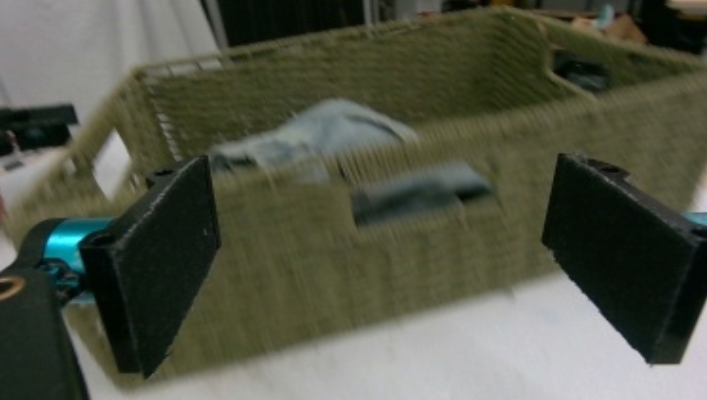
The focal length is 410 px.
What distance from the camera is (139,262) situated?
71 mm

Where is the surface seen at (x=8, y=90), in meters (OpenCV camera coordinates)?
(-1.258, -0.402, 1.475)

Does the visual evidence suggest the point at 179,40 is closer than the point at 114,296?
No

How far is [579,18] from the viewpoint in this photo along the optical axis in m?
2.394

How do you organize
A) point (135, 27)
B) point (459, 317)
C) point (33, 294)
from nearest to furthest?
1. point (33, 294)
2. point (459, 317)
3. point (135, 27)

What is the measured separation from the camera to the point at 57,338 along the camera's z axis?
5.3 centimetres

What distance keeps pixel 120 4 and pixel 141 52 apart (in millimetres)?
190

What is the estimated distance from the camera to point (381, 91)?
0.438 meters

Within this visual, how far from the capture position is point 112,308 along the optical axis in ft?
0.222

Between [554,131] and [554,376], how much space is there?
0.428ft

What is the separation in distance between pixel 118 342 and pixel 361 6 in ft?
9.542

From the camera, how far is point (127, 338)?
7.0cm

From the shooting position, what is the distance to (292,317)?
0.233 metres

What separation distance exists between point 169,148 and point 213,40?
5.900ft

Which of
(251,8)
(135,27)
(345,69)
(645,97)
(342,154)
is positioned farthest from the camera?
(251,8)

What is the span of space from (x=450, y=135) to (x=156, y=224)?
154 mm

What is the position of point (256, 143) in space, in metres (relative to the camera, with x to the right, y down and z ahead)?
(-0.074, -0.044, 0.315)

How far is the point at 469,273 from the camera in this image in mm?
250

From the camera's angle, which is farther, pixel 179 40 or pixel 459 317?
pixel 179 40

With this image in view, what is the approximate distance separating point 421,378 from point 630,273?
17.1cm

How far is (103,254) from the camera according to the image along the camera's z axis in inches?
2.54

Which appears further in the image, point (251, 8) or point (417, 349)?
point (251, 8)

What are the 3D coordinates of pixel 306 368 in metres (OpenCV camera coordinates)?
(-0.028, 0.098, 0.239)
